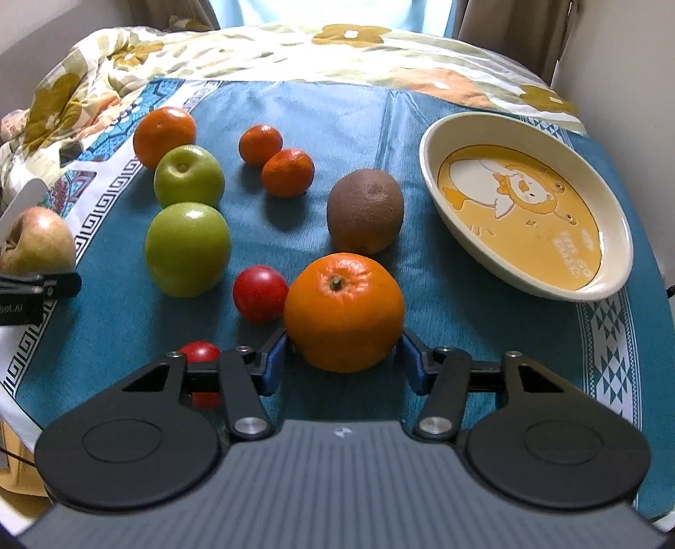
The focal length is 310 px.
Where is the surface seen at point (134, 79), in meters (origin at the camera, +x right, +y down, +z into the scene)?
(-0.713, -0.621, 0.777)

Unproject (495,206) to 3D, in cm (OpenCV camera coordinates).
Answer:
(12.4, -4.2, 22.9)

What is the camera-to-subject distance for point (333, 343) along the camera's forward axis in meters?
0.12

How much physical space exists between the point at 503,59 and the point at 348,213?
1269 mm

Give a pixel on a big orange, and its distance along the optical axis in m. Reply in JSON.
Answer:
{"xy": [344, 308], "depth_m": 0.120}

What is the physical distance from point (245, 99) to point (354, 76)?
52.5 centimetres

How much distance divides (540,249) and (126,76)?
4.035ft

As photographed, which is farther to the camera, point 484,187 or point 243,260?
point 484,187

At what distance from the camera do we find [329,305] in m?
0.12

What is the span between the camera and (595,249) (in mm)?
206

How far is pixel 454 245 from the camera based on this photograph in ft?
0.68

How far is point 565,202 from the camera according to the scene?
0.24 meters

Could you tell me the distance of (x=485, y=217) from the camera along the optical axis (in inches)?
8.71

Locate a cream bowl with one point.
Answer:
(435, 169)

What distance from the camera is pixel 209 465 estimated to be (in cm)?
4.3

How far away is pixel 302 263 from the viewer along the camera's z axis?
0.661 ft

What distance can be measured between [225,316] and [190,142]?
0.17m

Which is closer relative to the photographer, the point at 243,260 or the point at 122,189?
the point at 243,260

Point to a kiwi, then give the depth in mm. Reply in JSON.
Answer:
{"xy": [365, 211], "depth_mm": 183}

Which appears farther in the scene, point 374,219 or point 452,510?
point 374,219
